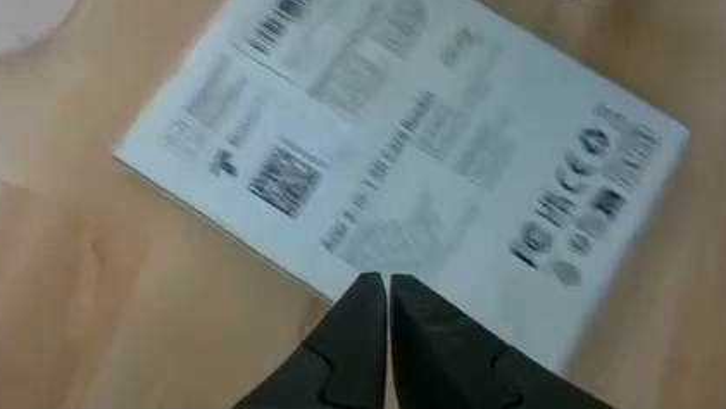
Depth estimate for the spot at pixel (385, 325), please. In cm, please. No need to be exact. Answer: 8
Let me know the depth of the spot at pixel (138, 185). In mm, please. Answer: 148
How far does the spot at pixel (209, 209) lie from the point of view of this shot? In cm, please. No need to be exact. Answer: 15
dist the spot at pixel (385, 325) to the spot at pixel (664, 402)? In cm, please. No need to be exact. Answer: 11
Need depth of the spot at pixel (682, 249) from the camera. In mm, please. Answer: 156
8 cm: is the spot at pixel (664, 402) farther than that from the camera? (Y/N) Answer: Y.
